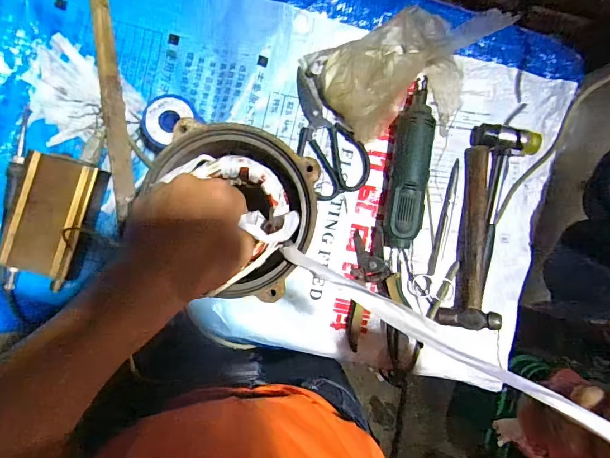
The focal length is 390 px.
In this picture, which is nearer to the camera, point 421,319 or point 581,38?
point 421,319

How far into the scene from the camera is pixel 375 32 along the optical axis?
48.8 cm

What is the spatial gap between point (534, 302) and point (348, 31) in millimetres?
455

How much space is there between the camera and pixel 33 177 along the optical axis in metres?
0.476

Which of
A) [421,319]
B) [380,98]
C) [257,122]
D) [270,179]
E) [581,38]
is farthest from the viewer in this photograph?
[581,38]

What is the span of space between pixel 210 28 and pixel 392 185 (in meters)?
0.316

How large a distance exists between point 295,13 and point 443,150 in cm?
27.0

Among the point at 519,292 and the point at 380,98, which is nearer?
the point at 380,98

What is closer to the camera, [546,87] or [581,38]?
[546,87]

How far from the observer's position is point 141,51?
1.675 ft

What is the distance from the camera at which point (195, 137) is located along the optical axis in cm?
32.7

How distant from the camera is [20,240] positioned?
47.8cm

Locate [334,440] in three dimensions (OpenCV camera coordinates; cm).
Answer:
(2.9, 20.4, 37.2)

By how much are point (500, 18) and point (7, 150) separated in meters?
0.614

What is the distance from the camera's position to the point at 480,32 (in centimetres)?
46.1

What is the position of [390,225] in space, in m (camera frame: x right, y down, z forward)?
(0.110, -0.005, 0.497)

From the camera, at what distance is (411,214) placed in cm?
49.3

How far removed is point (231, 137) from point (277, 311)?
26.9 cm

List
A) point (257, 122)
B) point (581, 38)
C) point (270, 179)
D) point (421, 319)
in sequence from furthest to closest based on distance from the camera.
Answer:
point (581, 38), point (257, 122), point (270, 179), point (421, 319)

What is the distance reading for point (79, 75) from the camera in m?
0.504

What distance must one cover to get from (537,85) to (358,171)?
0.900 feet

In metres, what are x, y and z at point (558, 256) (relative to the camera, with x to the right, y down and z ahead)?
(0.334, 0.037, 0.505)

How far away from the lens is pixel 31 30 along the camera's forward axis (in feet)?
1.578
